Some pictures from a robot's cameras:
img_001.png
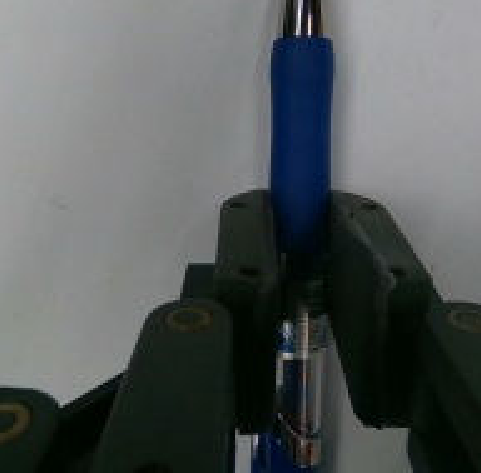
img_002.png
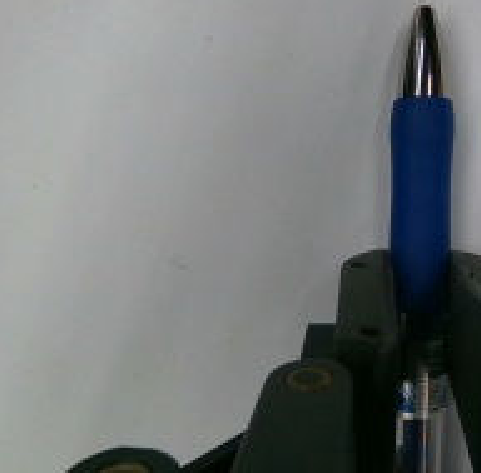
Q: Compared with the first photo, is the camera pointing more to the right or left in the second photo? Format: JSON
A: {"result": "left"}
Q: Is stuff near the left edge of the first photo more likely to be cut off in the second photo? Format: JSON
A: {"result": "no"}
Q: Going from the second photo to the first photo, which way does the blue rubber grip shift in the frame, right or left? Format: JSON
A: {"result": "left"}
